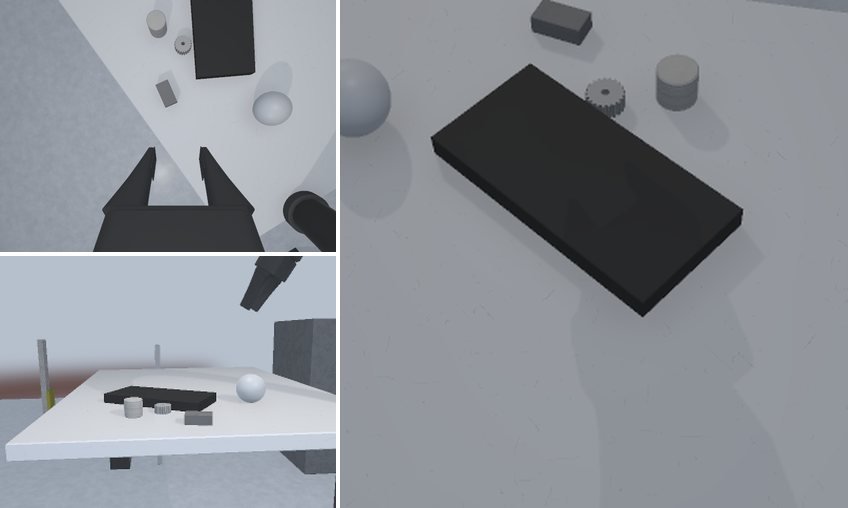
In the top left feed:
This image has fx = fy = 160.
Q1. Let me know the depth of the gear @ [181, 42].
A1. I'd say 32.6 centimeters.

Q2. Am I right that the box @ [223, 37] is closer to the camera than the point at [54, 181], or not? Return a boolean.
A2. True

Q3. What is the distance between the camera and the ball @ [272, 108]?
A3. It's 27.3 centimeters away.

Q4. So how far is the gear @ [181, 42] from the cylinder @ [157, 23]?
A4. Somewhere around 5.8 centimeters.

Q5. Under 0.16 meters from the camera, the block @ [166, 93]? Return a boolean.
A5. False

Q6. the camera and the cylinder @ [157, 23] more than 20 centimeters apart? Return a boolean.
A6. True

